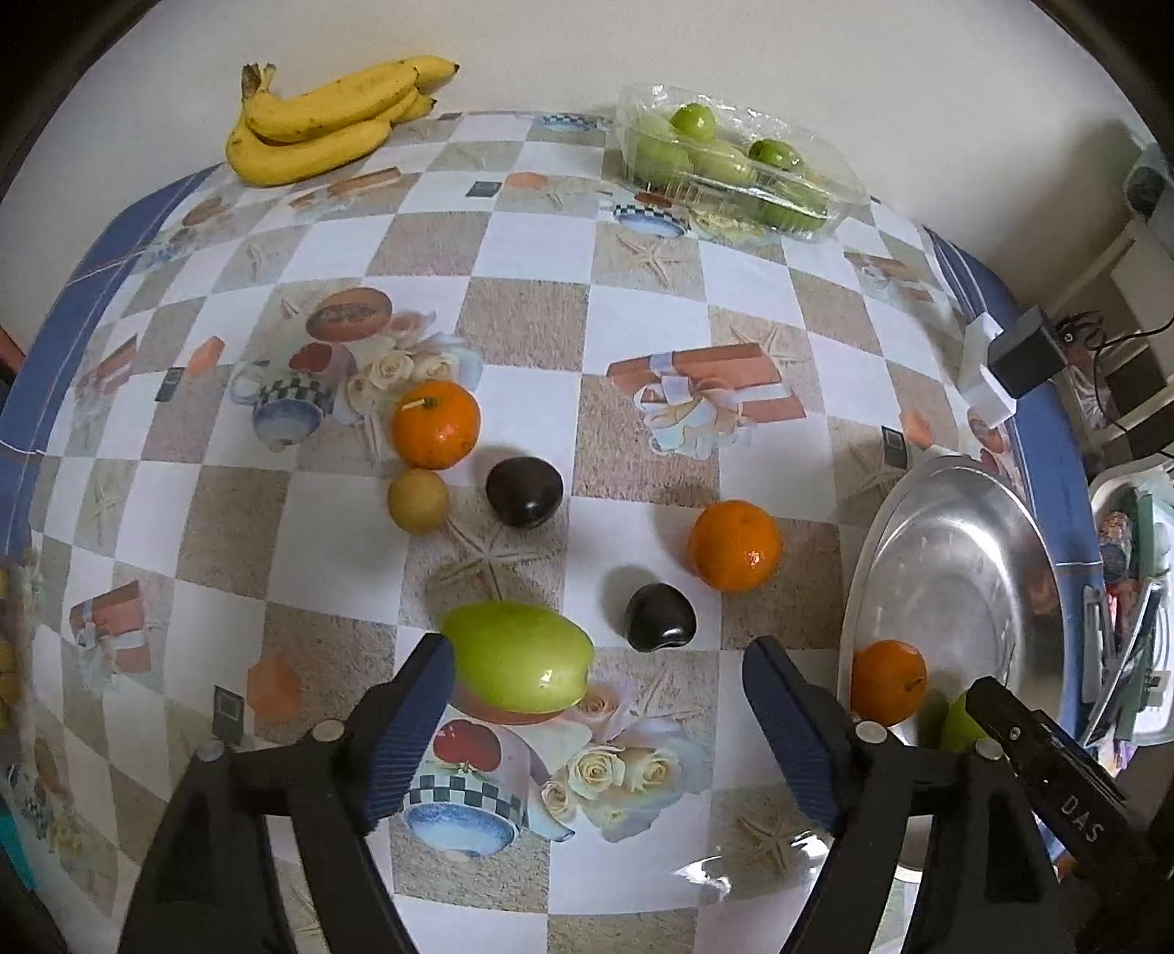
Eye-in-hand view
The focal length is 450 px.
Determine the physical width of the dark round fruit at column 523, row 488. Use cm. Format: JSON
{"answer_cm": 2.9}
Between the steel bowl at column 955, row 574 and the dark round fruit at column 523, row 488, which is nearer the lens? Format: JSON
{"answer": "dark round fruit"}
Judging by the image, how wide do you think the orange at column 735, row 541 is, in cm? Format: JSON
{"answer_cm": 3.6}
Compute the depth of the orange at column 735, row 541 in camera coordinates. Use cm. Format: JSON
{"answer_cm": 16.1}
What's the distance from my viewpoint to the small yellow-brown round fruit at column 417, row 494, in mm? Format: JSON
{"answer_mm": 160}
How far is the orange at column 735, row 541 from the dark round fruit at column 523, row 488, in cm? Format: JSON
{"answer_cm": 8.1}
